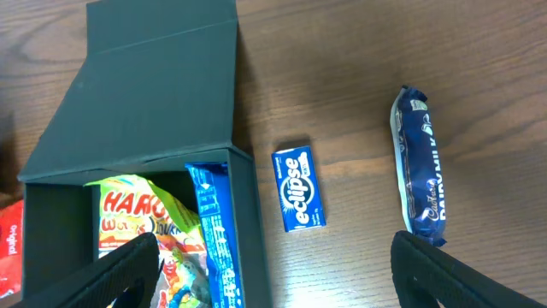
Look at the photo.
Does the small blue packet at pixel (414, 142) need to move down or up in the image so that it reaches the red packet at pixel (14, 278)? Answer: Down.
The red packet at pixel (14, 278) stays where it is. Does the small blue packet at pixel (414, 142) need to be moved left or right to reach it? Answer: Left.
